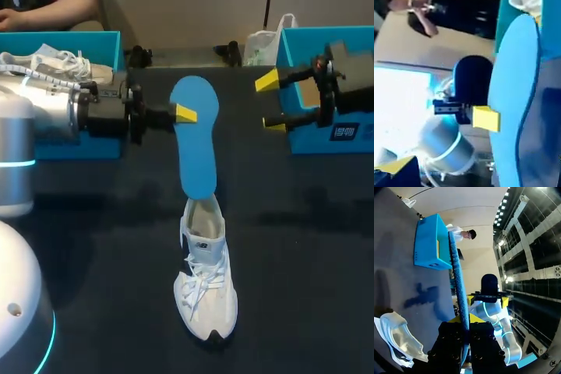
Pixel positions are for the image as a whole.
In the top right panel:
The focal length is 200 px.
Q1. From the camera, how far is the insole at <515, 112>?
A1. 0.6 feet.

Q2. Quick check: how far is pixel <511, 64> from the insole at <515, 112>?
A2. 0.2 feet.

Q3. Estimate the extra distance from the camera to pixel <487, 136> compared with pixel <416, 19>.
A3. 1.6 feet.

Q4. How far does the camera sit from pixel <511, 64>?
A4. 0.7 feet.

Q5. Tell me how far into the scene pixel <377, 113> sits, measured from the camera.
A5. 6.0 feet.

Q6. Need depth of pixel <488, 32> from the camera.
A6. 6.1 feet.

